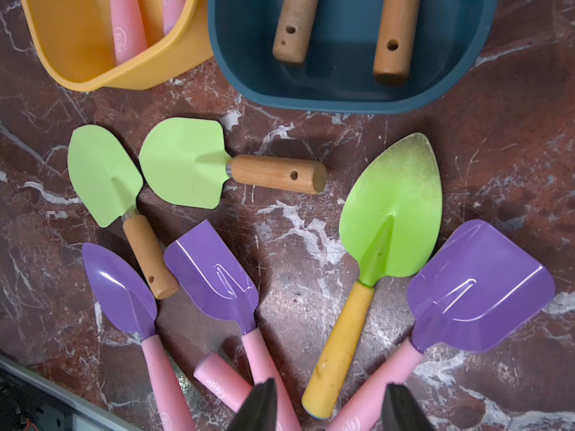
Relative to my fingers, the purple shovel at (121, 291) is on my left.
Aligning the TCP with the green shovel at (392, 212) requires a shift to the right.
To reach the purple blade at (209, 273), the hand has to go left.
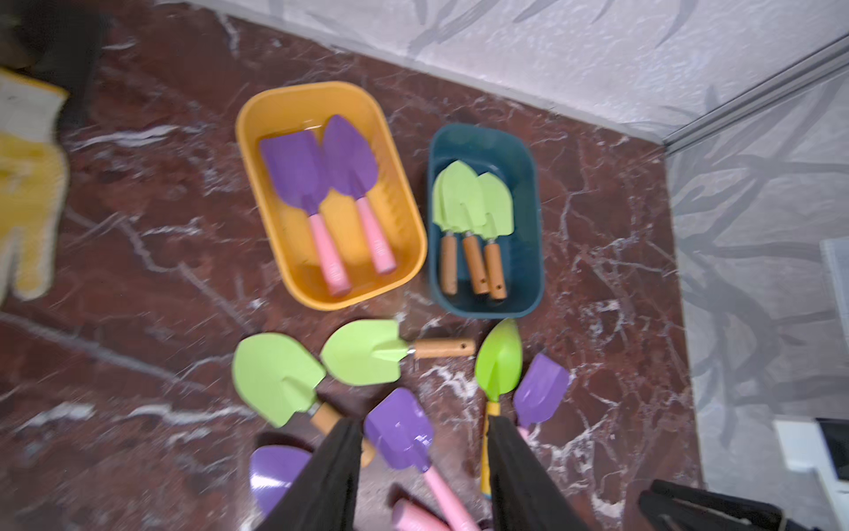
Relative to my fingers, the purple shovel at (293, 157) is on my left.
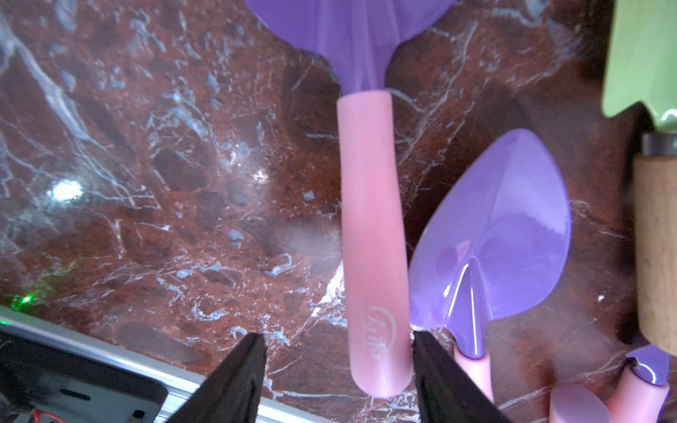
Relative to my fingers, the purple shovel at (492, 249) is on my right.
